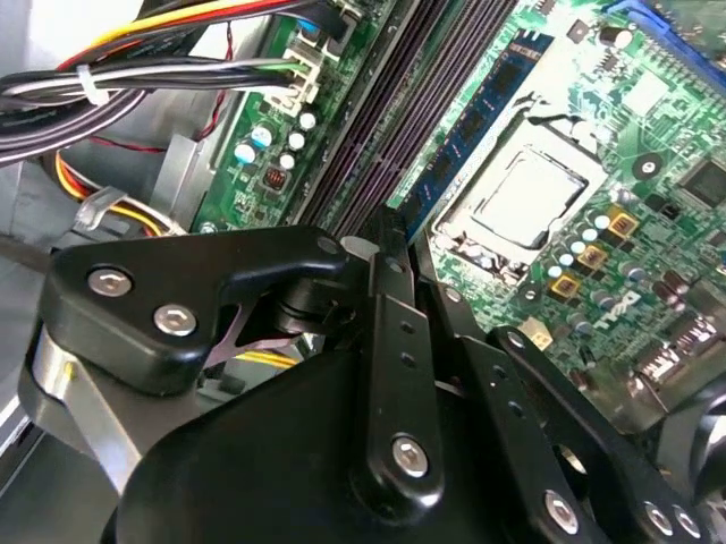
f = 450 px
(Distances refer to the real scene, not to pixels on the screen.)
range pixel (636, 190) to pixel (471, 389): 0.150 meters
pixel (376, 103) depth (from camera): 0.166 meters
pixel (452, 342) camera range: 0.107 meters
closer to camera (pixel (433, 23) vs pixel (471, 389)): pixel (471, 389)
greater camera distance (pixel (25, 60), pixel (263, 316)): pixel (25, 60)
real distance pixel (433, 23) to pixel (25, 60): 0.162 meters
